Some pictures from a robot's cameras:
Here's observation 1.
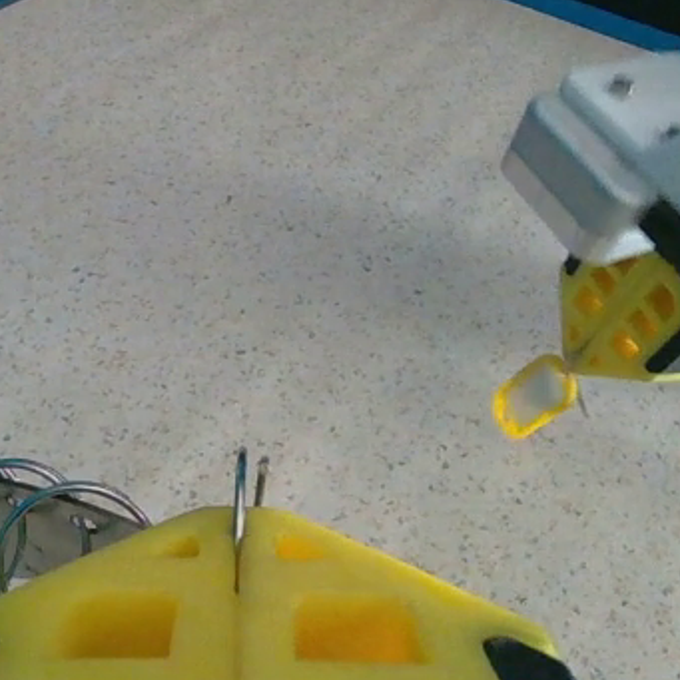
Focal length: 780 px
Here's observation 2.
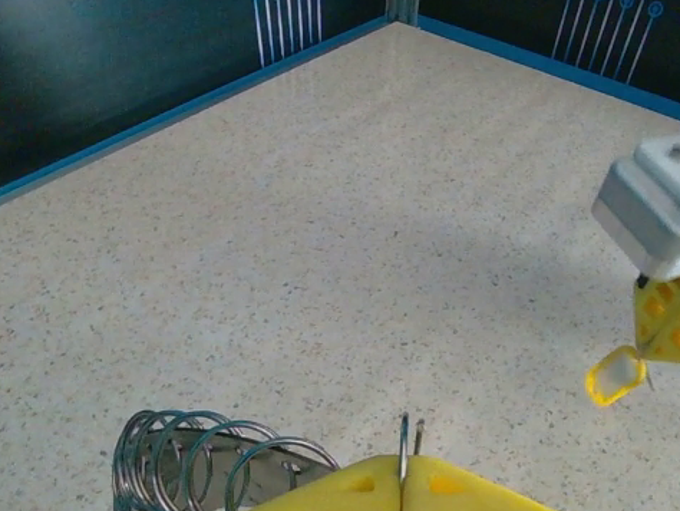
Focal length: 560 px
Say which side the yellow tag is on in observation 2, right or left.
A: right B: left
A
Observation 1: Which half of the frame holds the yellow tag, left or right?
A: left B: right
B
